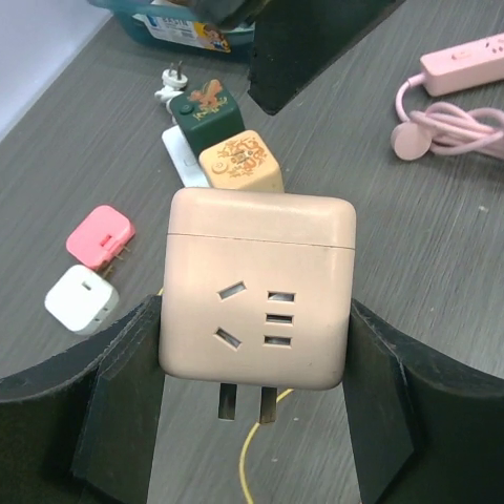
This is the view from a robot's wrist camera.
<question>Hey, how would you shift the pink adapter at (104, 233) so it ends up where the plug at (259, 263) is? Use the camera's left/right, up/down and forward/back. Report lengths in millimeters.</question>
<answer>166 to the right, 24 down, 316 back</answer>
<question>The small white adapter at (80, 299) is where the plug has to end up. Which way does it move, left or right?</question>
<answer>left</answer>
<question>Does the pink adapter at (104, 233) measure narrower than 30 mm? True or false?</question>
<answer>false</answer>
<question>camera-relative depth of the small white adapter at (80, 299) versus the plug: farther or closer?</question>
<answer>farther</answer>
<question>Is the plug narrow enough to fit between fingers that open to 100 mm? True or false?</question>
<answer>true</answer>
